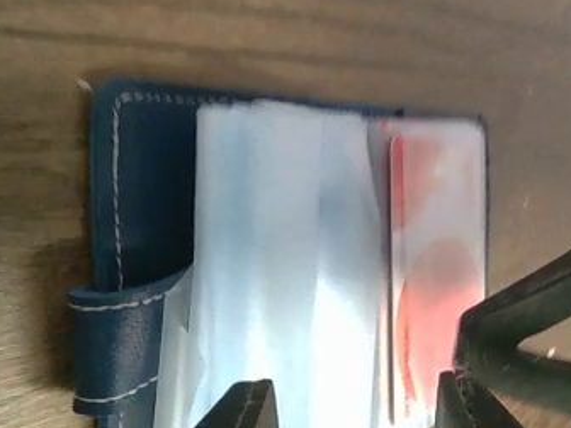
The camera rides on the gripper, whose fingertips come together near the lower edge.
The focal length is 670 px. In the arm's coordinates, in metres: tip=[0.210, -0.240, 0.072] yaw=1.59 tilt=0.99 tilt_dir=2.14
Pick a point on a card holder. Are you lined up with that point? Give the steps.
Card holder: pixel (140, 119)
Where the gripper would land if it went straight down: (161, 367)
Gap right in the picture ≈ 0.003 m
Gap up in the picture ≈ 0.047 m
Picture right, in the arm's axes = (cos(yaw), sin(yaw)) = (cos(1.59), sin(1.59)) = (-0.019, 1.000)
Picture up, in the arm's axes = (-sin(yaw), cos(yaw)) = (-1.000, -0.019)
Move = gap right · picture right + gap up · picture up = 0.003 · (-0.019, 1.000) + 0.047 · (-1.000, -0.019) = (-0.047, 0.002) m
Goal = tip + move = (0.210, -0.240) + (-0.047, 0.002) = (0.163, -0.238) m
Length of the move = √((-0.047)² + 0.002²) = 0.047 m
Lined up (within 0.02 m)? 0.047 ≥ 0.02, so no
